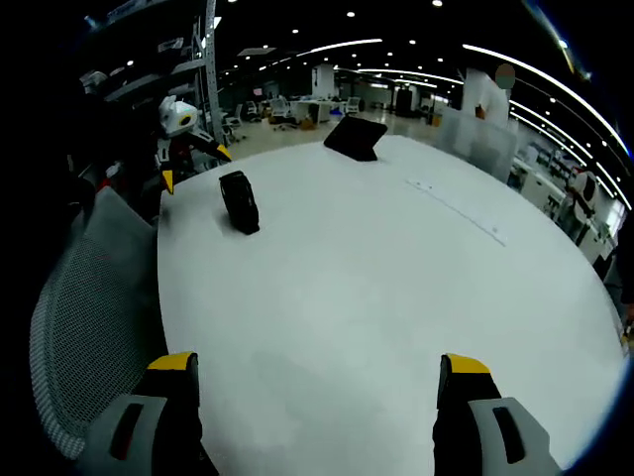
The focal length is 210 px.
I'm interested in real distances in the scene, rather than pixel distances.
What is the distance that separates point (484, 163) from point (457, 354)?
956mm

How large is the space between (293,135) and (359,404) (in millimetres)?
3710

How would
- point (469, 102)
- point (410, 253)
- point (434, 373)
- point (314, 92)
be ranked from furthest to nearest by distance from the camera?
point (314, 92), point (469, 102), point (410, 253), point (434, 373)

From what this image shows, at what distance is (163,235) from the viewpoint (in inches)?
13.26

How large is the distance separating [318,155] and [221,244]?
40.6 centimetres

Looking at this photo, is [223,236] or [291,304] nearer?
[291,304]

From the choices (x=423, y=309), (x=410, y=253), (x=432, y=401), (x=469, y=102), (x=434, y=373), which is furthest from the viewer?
(x=469, y=102)

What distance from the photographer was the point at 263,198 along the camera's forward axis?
1.288 ft

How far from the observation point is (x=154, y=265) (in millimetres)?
306

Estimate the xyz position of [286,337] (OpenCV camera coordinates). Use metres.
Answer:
(-0.035, 0.090, 0.203)

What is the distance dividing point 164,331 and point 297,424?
0.189 meters

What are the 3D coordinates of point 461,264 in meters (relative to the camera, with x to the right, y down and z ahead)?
(0.217, 0.021, 0.271)

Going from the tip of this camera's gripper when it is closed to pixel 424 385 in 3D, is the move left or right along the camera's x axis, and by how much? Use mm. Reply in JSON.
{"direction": "right", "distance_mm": 100}

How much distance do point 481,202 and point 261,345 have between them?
56.8 cm

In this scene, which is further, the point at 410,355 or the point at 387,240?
the point at 387,240

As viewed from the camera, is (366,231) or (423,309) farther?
(366,231)

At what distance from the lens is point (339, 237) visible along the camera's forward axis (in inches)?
12.26

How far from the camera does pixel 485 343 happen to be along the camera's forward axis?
17.9 centimetres

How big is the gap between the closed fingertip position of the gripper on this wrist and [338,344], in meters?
0.081

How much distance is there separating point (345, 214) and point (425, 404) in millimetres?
301

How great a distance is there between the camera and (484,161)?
75.4 centimetres

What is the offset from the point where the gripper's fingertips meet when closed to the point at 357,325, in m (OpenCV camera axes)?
(0.036, 0.019, 0.087)

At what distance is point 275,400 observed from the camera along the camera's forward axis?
0.508 feet

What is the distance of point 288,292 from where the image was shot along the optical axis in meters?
0.244

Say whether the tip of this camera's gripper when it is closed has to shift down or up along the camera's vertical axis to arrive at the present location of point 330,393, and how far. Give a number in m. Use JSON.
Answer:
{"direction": "down", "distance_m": 0.070}

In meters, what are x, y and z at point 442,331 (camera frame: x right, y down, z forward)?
(0.141, 0.093, 0.200)

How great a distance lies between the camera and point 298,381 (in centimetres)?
17.0
